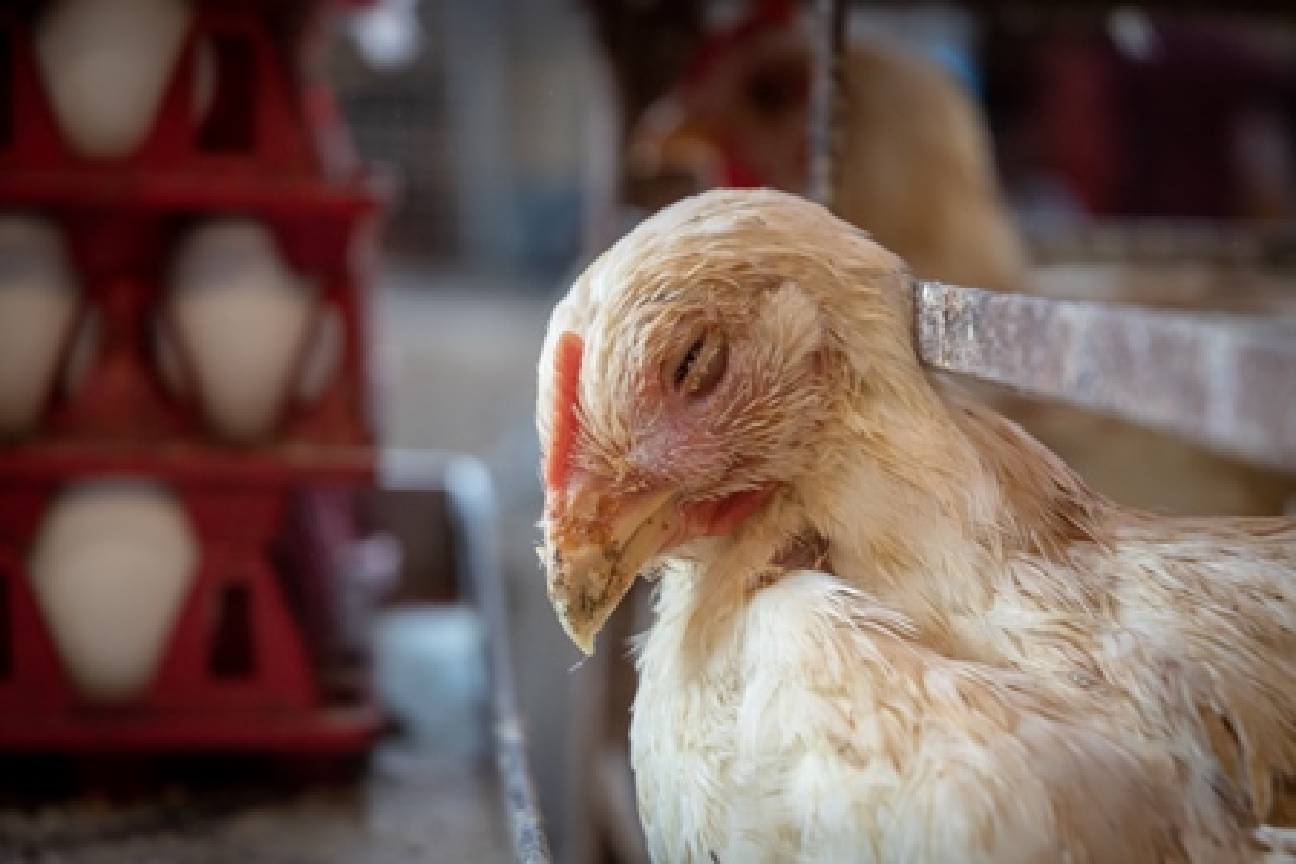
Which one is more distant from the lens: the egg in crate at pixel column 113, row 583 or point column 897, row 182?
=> Point column 897, row 182
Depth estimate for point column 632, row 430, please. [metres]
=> 0.394 metres
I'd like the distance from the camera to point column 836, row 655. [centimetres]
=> 38.0 centimetres
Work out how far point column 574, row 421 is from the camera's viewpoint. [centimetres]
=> 39.7 centimetres
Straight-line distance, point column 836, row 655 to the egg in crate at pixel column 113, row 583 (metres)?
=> 0.274 metres
